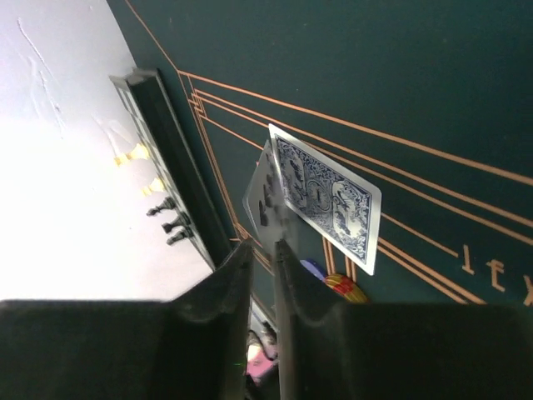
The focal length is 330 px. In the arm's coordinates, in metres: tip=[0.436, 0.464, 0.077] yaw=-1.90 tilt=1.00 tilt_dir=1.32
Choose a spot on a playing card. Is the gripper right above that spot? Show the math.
Playing card: pixel (331, 199)
Where the gripper would land: (347, 199)
Gap right in the image ≈ -0.009 m
Gap up in the image ≈ -0.011 m
Image right, in the arm's axes = (cos(yaw), sin(yaw)) = (cos(-1.90), sin(-1.90)) = (-0.323, -0.946)
Image up, in the arm's axes = (-sin(yaw), cos(yaw)) = (0.946, -0.323)
Move = gap right × image right + gap up × image up = -0.009 × (-0.323, -0.946) + (-0.011) × (0.946, -0.323) = (-0.007, 0.012) m
New position = tip + move = (0.436, 0.464) + (-0.007, 0.012) = (0.429, 0.476) m
Length of the move = √((-0.007)² + 0.012²) = 0.014 m
Lined up (within 0.02 m)? 0.014 < 0.02, so yes
